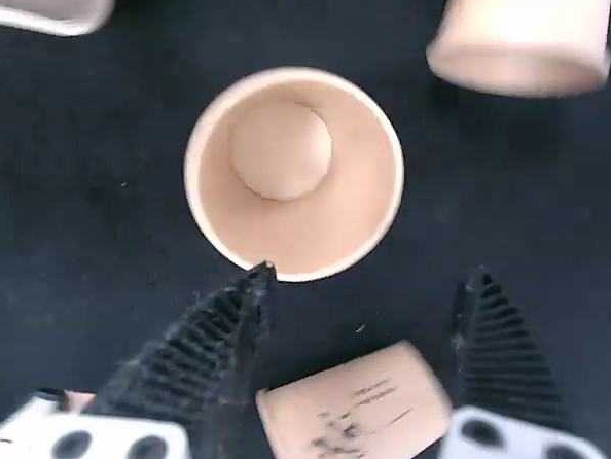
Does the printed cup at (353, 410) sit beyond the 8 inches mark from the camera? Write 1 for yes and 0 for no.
1
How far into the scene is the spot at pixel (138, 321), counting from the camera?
About 10.5 inches
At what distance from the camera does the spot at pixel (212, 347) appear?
About 4.0 inches
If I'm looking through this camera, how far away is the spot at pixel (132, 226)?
About 10.0 inches
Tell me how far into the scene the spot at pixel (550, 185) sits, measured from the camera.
About 11.0 inches
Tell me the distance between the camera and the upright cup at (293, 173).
About 10.0 inches
